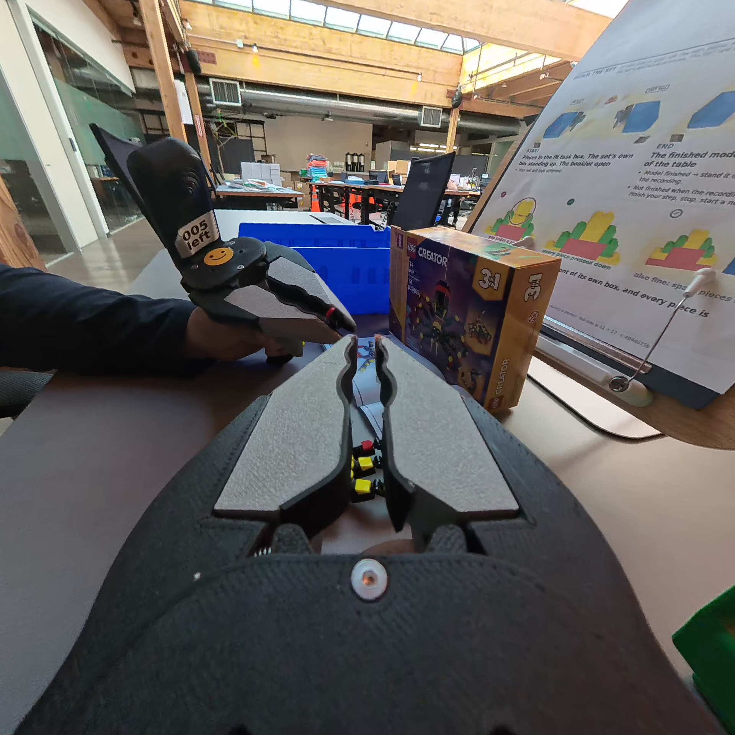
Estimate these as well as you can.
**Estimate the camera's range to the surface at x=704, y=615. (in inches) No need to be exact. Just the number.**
5

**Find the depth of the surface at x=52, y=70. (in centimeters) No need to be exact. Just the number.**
389

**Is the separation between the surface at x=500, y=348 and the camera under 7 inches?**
no

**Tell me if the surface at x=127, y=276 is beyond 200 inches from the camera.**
no

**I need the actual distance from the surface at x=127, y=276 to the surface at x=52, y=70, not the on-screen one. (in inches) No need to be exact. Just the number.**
131

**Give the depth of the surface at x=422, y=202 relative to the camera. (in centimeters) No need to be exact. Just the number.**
153

